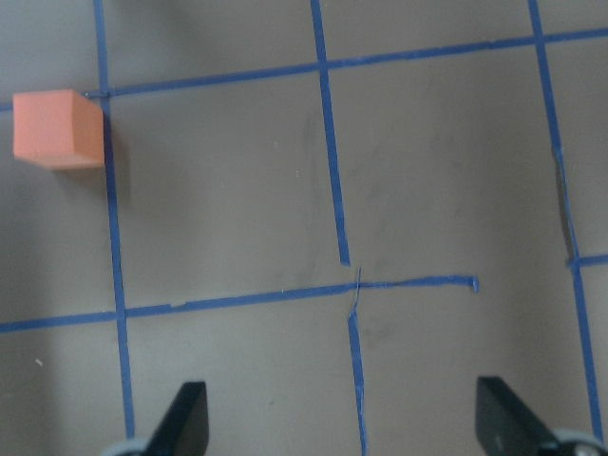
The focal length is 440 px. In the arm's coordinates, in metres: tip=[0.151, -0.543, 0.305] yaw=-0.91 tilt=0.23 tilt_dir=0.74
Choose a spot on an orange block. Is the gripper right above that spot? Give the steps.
Orange block: at (58, 123)
Where the gripper would land: (326, 320)
Gap right in the picture: about -0.253 m
Gap up in the picture: about 0.198 m
Picture right, in the arm's axes = (cos(yaw), sin(yaw)) = (cos(-0.91), sin(-0.91)) = (0.614, -0.790)
Picture up, in the arm's axes = (-sin(yaw), cos(yaw)) = (0.790, 0.614)
Move = gap right * picture right + gap up * picture up = -0.253 * (0.614, -0.790) + 0.198 * (0.790, 0.614) = (0.001, 0.321) m
New position = tip + move = (0.151, -0.543) + (0.001, 0.321) = (0.152, -0.222) m
Distance to move = sqrt(0.001^2 + 0.321^2) = 0.321 m
Lined up (within 0.02 m)? 0.321 >= 0.02, so no
